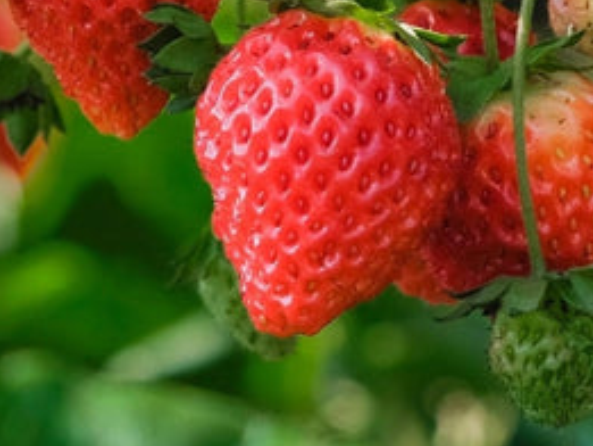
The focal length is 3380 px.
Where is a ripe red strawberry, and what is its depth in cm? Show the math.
Position in the image: (321, 164)
Opposite edges: (303, 333), (339, 19)
Size in pixels = √((339 − 303)² + (333 − 19)²) = 316 px
Physical size ≈ 4.2 cm
Distance from the camera = focal length × physical size ÷ size in pixels = 3380 × 4.2 ÷ 316 = 44.9 cm
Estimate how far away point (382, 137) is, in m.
0.447
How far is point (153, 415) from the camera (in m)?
0.438
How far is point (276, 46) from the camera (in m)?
0.453
